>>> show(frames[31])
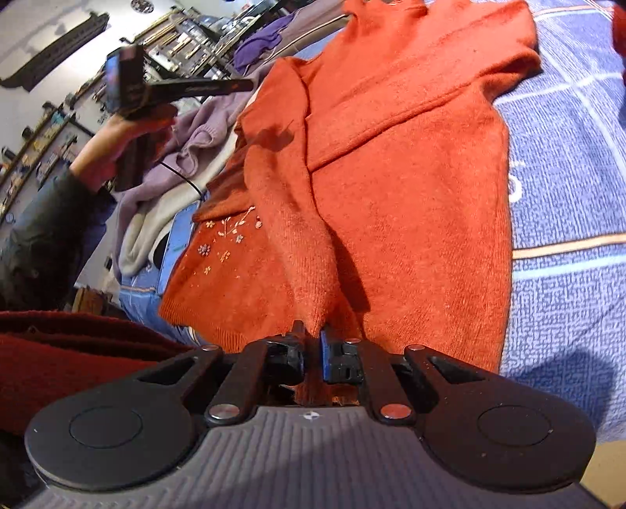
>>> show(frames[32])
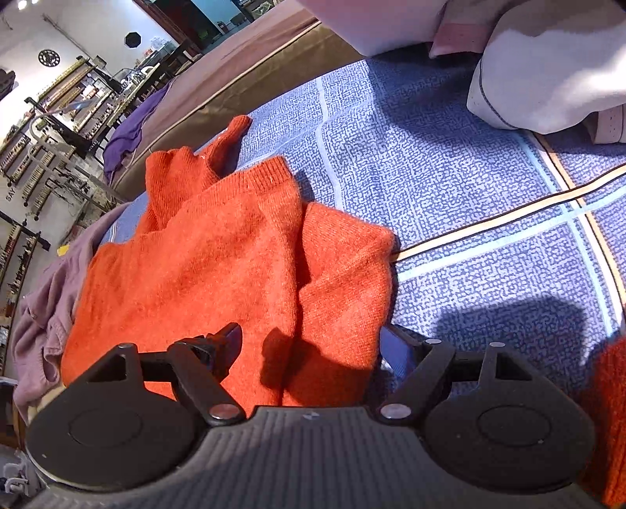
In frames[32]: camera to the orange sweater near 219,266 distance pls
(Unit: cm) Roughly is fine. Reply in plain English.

The camera is 22 cm from the orange sweater near 219,266.

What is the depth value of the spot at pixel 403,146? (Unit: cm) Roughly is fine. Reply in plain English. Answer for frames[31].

I'd estimate 22 cm.

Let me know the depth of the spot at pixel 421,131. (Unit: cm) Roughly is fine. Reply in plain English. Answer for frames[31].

About 22 cm.

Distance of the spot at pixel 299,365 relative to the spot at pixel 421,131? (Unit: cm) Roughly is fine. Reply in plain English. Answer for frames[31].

Estimated: 21 cm.

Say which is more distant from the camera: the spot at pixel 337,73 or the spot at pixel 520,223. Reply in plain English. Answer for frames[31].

The spot at pixel 337,73 is further.

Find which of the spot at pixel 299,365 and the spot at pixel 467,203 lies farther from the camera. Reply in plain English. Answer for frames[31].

The spot at pixel 467,203 lies farther out.

